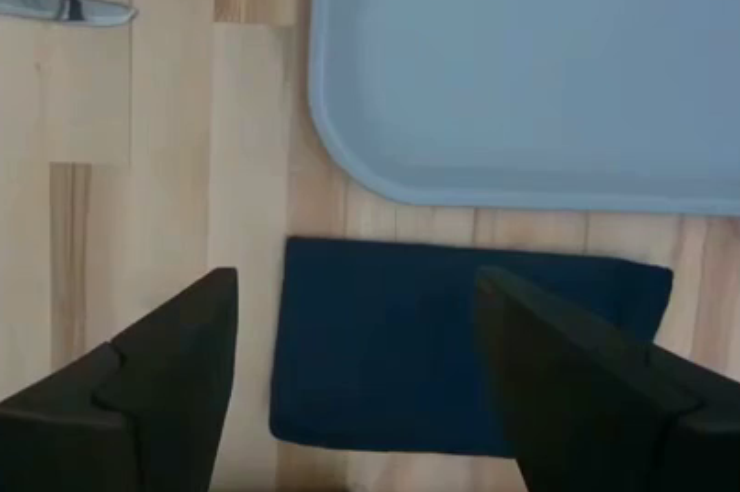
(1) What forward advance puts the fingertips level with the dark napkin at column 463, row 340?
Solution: 20.0 centimeters.
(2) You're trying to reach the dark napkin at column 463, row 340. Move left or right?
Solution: Right.
